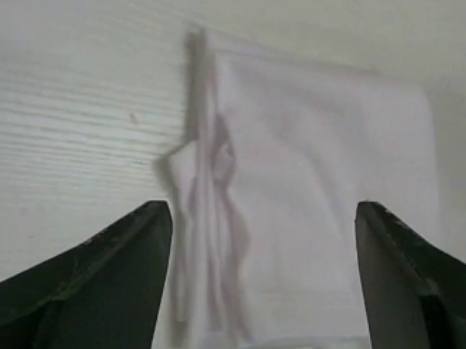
### How much farther forward along the gripper's pointing direction is the white fabric located at [299, 140] than the fingertips? (in centimetres)
12.8 cm

### Exercise: find the lateral displacement from the fingertips to the white fabric located at [299, 140]. (in centimetres)
1.7 cm to the right

